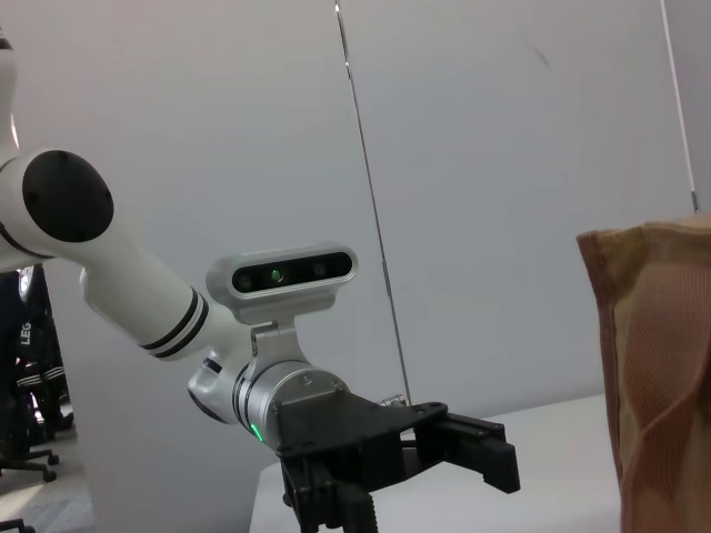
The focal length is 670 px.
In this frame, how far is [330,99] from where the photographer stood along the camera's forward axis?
2.637 ft

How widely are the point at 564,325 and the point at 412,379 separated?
0.658 ft

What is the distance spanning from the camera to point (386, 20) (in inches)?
31.50

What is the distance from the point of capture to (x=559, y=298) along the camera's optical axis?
834mm

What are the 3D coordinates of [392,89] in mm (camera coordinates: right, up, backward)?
(35, 214, -805)

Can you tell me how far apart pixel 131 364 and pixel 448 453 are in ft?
1.810

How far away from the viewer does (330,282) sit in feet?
1.480

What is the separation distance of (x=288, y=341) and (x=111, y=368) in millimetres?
434

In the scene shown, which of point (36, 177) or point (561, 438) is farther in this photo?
point (561, 438)

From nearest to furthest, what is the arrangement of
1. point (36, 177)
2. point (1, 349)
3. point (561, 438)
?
point (36, 177)
point (561, 438)
point (1, 349)

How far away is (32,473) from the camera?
8.808ft

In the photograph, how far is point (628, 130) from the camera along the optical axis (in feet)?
2.670

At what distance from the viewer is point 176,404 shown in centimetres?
82.1

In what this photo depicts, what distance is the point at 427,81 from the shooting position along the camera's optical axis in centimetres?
80.5

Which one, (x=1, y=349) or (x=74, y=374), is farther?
(x=1, y=349)

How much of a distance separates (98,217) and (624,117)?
2.044 feet

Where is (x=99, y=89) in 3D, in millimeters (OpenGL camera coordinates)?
(-309, 210, -795)

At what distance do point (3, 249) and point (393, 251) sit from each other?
46.2cm

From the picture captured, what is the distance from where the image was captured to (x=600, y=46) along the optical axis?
80.7 cm

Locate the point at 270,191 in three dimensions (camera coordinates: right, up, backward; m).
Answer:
(-0.112, 0.092, -0.811)

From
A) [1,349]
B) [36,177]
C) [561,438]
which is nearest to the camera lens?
[36,177]

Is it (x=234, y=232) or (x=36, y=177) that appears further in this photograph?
(x=234, y=232)

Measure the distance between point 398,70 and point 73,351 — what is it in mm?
513
